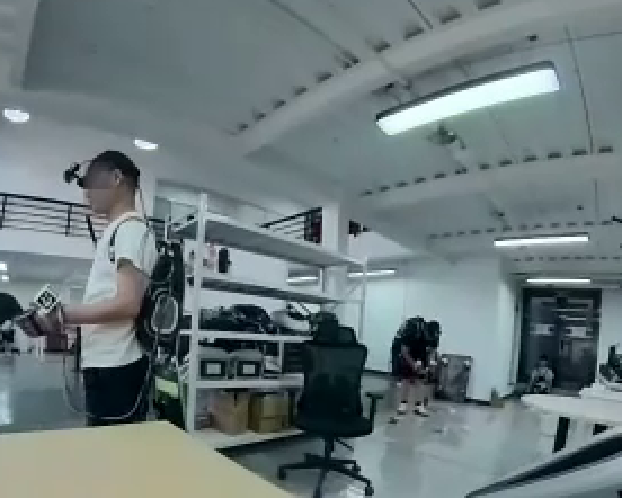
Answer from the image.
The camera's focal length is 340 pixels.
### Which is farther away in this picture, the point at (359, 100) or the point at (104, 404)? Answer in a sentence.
I think the point at (359, 100).

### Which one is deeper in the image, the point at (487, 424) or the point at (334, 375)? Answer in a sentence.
The point at (487, 424) is more distant.

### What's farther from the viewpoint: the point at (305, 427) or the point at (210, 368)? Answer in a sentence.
That would be the point at (210, 368).

